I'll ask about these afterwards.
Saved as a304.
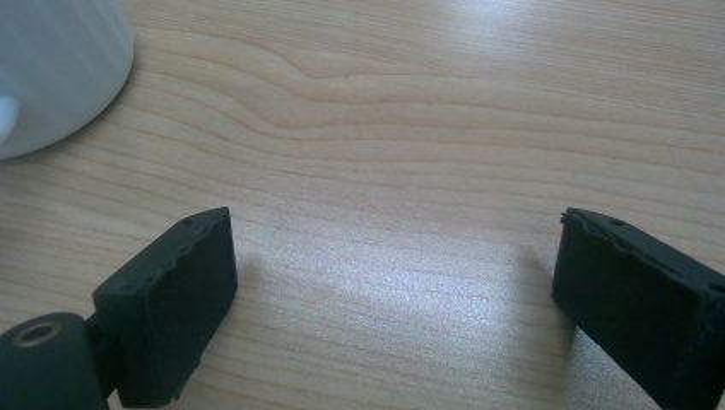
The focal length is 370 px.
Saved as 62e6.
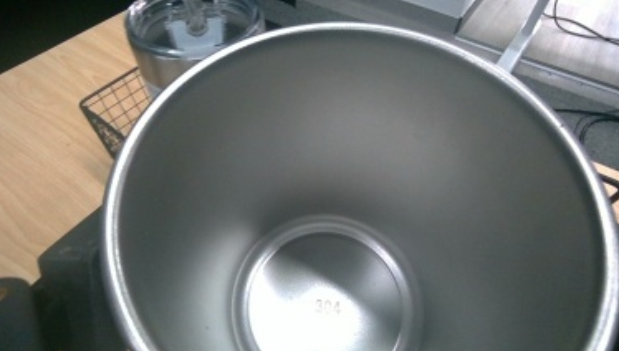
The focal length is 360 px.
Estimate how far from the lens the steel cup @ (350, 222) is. about 5 inches
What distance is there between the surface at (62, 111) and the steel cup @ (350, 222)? about 16 inches
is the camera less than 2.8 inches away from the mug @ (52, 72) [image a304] no
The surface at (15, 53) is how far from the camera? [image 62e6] about 29 inches
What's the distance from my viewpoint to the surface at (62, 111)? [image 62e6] about 16 inches
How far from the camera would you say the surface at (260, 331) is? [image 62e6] about 4 inches
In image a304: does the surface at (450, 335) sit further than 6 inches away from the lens no
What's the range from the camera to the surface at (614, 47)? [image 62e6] about 66 inches
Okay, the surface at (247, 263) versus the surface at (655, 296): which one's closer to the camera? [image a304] the surface at (655, 296)
